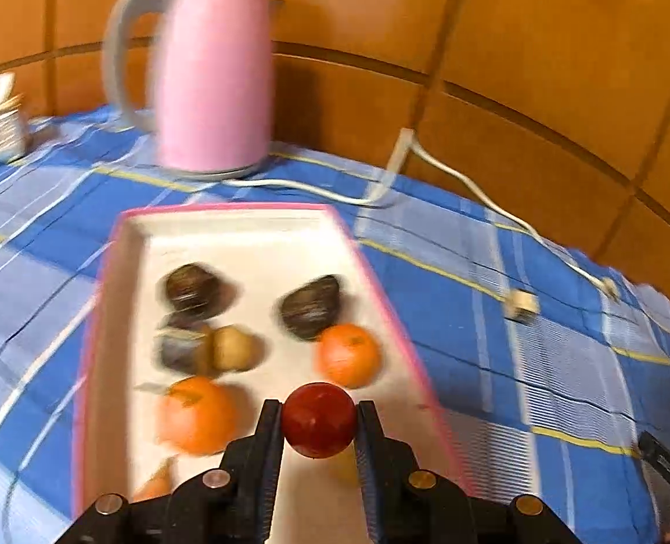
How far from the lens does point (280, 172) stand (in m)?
0.438

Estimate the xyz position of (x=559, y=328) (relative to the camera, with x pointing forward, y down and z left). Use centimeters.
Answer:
(34.2, 5.6, -25.5)

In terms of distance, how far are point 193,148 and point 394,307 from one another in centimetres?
27.2

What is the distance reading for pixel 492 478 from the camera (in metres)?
0.188

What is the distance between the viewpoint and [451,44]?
0.412 meters

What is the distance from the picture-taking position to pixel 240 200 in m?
0.365

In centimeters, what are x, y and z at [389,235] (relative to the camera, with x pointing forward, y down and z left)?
(37.8, -4.0, -5.8)

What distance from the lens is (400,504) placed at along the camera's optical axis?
0.213 feet

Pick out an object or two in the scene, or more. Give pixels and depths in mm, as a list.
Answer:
- small tan fruit [233,348]: 195 mm
- pink-rimmed white tray [236,229]: 310 mm
- pink kettle [209,75]: 313 mm
- small red tomato [320,427]: 101 mm

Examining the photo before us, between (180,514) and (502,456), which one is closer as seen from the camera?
(180,514)

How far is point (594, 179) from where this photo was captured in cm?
46.1

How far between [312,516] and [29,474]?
16.2cm

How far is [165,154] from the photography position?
0.365 meters

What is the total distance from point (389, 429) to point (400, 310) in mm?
116

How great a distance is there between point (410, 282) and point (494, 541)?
0.919ft

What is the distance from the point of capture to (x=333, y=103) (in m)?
0.498

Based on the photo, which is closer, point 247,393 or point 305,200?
point 247,393

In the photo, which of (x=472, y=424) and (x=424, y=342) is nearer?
(x=472, y=424)
